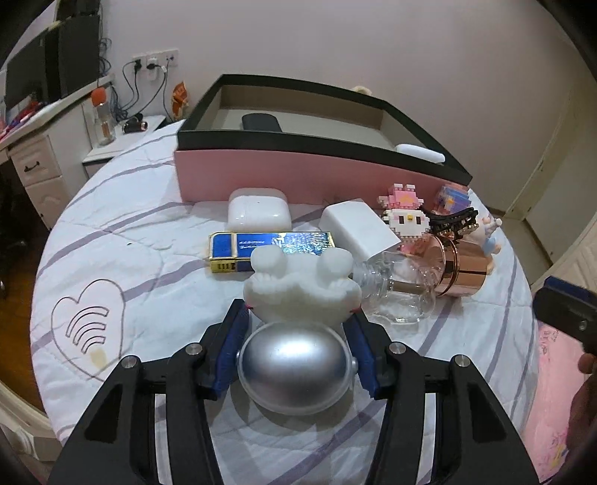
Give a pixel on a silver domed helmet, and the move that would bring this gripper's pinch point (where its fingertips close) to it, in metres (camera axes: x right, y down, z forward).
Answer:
(296, 364), offset (0.001, 0.006, -0.059)

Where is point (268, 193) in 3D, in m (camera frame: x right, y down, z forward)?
(-0.018, -0.038, 0.162)

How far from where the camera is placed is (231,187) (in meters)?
0.163

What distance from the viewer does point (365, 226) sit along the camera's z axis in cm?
15.6

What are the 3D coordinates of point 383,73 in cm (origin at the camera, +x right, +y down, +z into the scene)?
(46.8, -89.5, 88.0)

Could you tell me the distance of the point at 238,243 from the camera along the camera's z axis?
0.134m

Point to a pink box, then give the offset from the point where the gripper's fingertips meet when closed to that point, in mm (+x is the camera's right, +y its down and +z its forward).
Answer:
[298, 175], offset (4, -86, 33)

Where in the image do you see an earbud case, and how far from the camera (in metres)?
(259, 210), 0.149 metres

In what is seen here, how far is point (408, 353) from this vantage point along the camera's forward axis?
0.069 metres

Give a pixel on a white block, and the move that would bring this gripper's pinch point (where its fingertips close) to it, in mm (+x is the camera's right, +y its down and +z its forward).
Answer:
[358,227], offset (45, -47, 23)

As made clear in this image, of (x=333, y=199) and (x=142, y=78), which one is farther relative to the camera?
(x=142, y=78)

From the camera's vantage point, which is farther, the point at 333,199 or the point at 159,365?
the point at 333,199

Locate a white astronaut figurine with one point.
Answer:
[298,283]

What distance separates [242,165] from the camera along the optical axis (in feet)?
0.496

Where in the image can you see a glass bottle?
[399, 294]

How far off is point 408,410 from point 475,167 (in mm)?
2181

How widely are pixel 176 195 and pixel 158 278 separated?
0.077 meters

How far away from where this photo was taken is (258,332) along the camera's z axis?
0.083 meters

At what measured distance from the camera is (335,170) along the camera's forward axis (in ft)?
0.541

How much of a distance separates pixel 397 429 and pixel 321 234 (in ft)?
0.408

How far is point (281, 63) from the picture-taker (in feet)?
2.688

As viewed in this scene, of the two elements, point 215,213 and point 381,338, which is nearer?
point 381,338

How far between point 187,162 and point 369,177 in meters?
0.138
